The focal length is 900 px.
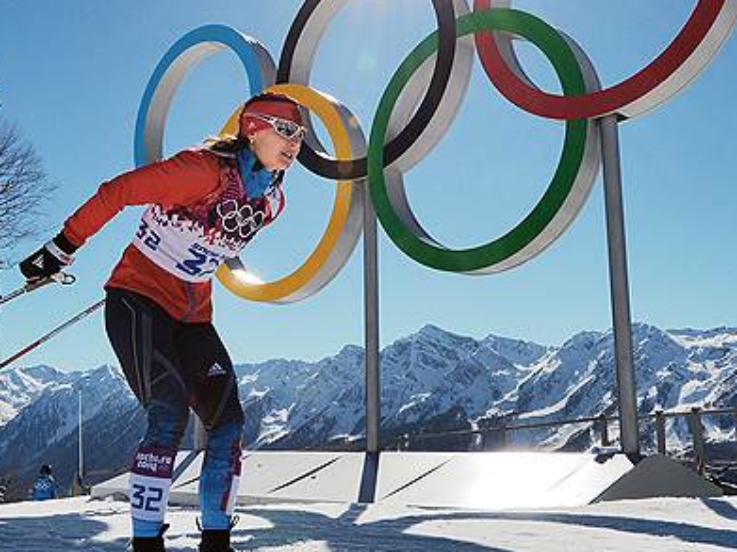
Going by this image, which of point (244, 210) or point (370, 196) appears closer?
point (244, 210)

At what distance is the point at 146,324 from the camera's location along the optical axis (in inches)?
139

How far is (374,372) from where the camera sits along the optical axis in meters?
10.5

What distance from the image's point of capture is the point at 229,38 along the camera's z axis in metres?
11.6

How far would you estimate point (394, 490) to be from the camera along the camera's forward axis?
890cm

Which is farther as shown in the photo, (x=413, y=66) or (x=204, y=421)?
(x=413, y=66)

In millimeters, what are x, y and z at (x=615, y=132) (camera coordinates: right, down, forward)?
(2259, -1307, 8224)

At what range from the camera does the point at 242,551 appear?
4.59 m

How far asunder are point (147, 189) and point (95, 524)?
9.79 ft

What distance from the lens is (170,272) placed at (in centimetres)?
362

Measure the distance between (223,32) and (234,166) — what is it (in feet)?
27.8

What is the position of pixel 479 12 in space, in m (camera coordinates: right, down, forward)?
(1.15, -2.71, 9.32)

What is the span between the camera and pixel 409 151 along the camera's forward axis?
9.41 metres

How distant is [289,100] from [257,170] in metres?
0.34

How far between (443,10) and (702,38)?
3032mm

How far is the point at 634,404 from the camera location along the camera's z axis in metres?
7.96

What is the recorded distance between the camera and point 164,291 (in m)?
3.61

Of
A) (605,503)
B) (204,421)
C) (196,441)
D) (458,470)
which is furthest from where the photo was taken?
(196,441)

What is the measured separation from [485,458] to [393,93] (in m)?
4.01

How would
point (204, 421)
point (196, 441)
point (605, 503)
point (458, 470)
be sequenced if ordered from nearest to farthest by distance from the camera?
point (204, 421) → point (605, 503) → point (458, 470) → point (196, 441)

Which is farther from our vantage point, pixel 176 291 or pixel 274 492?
pixel 274 492

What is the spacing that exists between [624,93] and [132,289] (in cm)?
554

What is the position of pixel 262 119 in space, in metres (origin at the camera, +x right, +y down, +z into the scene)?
(-0.43, -0.65, 3.75)
